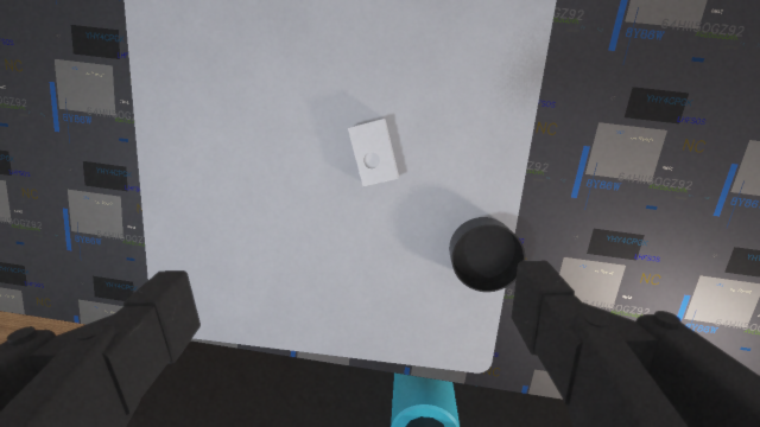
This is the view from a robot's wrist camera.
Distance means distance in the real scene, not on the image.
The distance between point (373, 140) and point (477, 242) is 16.5 cm.
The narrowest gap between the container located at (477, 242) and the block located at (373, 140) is 9.0 cm.
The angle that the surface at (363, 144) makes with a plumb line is 90 degrees.
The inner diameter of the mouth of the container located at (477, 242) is 7.3 cm.
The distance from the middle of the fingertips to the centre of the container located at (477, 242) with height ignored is 13.4 cm.
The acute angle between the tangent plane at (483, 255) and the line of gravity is 90 degrees.
